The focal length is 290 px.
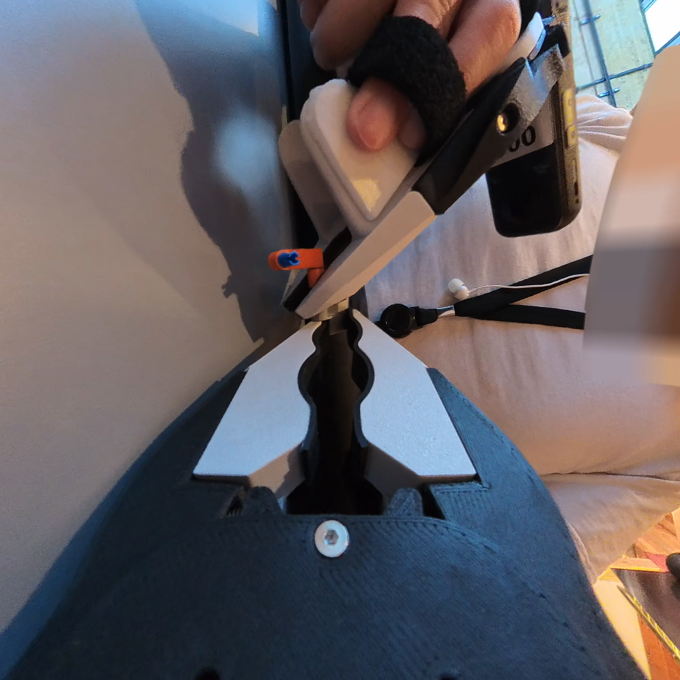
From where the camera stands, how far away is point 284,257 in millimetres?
110

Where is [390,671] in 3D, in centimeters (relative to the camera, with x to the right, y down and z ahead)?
(0.7, 4.3, 3.7)

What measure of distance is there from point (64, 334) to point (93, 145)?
49 mm

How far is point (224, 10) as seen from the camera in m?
0.138

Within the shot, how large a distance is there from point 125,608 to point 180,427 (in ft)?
0.148

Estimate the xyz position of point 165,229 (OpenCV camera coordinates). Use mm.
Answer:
(-54, -34, 88)

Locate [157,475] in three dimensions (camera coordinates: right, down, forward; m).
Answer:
(-0.041, 0.031, 0.064)

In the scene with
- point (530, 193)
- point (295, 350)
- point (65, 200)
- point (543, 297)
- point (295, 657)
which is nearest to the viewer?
point (295, 657)

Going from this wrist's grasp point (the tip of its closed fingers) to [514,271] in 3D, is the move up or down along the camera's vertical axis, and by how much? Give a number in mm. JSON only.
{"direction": "up", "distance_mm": 48}

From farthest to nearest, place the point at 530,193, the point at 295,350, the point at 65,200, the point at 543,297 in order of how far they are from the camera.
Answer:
the point at 543,297
the point at 530,193
the point at 295,350
the point at 65,200

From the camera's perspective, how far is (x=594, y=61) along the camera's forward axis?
11.827ft

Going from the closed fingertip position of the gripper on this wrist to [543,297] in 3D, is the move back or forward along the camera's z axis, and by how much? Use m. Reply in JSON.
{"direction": "forward", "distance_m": 0.096}

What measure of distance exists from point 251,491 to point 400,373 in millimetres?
55

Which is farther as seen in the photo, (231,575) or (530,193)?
(530,193)

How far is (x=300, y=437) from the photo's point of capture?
0.072 m

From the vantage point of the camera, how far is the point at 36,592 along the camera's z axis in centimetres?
5.1

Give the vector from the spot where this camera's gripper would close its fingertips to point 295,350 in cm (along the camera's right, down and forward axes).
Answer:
(-1.6, 1.8, -4.8)

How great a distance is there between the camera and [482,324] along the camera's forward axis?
0.261m

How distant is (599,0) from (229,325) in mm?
6387

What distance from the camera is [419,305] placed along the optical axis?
0.890 ft

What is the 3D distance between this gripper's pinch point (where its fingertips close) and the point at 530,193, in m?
0.133

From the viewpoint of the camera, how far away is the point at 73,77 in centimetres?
6.9

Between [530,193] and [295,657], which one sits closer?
[295,657]

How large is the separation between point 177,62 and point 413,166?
9.4cm

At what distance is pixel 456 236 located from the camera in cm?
27.3

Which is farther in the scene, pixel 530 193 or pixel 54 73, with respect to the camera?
pixel 530 193

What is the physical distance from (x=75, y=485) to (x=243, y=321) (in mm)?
72
